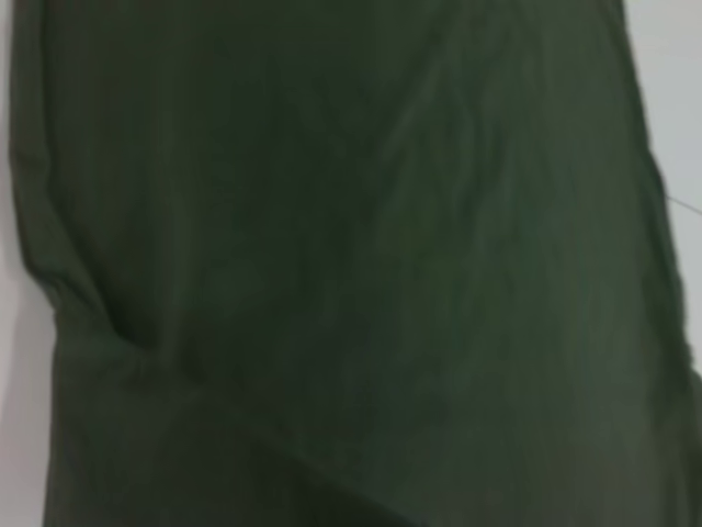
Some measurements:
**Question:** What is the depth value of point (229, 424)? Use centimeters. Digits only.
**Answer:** 26.3

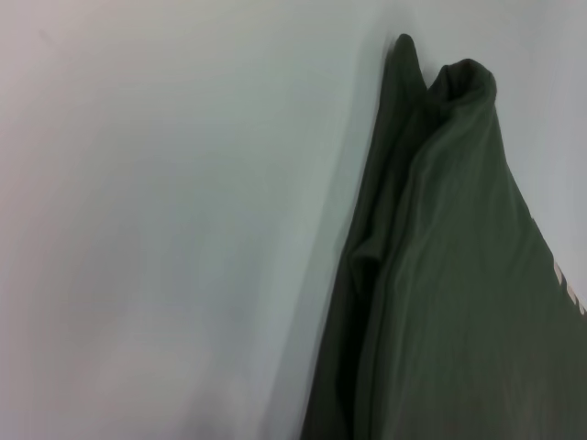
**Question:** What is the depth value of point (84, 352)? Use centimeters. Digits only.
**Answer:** 14.4

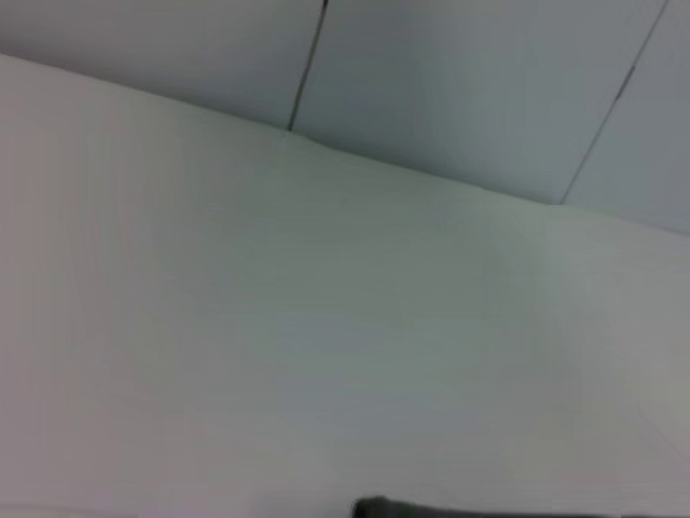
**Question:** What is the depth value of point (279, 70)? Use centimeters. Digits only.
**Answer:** 74.2

